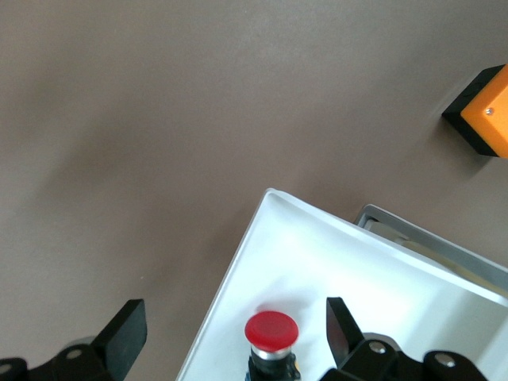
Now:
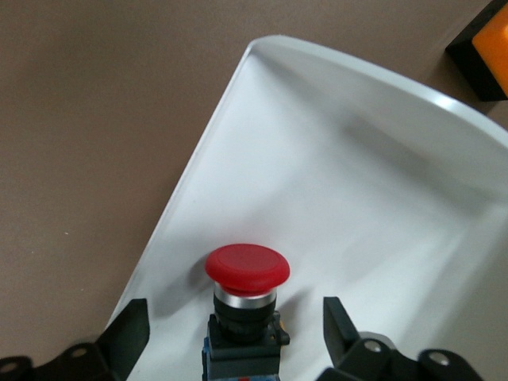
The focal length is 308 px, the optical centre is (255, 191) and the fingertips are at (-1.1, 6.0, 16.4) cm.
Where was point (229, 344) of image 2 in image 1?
[264, 380]
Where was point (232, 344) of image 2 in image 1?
[264, 379]
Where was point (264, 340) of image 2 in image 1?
[284, 376]
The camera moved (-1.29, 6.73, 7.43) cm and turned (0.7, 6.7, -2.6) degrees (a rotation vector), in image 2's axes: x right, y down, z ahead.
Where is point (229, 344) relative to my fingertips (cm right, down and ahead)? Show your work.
In image 1: (264, 380)
Lens distortion: small
Corrected for the turn = (264, 380) rotated by (-0.7, -6.7, 2.6) degrees = (219, 386)
Shift in y = 386 − 344 = 42 px
Pixels from centre = 386 − 191 = 195 px
Depth = (focal length × move down − pixels from centre × move ahead) / shift = (308 × 6.73 − 195 × 7.43) / 42 = (2072.84 − 1448.85) / 42 = 623.99 / 42 = 14.9 cm
Right of the camera = (x − centre x) × depth / focal length = (229 − 255) × 14.9 / 308 = -1.3 cm
Down from the camera = (y − centre y) × depth / focal length = (344 − 191) × 14.9 / 308 = 7.4 cm
From the fingertips = (right, down, depth) − fingertips = (-1.3, 7.4, 14.9) − (-1.1, 6.0, 16.4) = (-0.2, 1.4, -1.5) cm
Between the fingers? maybe
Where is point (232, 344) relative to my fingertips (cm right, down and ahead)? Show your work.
In image 1: (264, 379)
Lens distortion: small
Corrected for the turn = (264, 379) rotated by (-0.7, -6.7, 2.6) degrees = (219, 385)
Shift in y = 385 − 344 = 41 px
Pixels from centre = 385 − 191 = 194 px
Depth = (focal length × move down − pixels from centre × move ahead) / shift = (308 × 6.73 − 194 × 7.43) / 41 = (2072.84 − 1441.42) / 41 = 631.42 / 41 = 15.4 cm
Right of the camera = (x − centre x) × depth / focal length = (232 − 255) × 15.4 / 308 = -1.1 cm
Down from the camera = (y − centre y) × depth / focal length = (344 − 191) × 15.4 / 308 = 7.7 cm
From the fingertips = (right, down, depth) − fingertips = (-1.1, 7.7, 15.4) − (-1.1, 6.0, 16.4) = (0.0, 1.7, -1.0) cm
Between the fingers? maybe
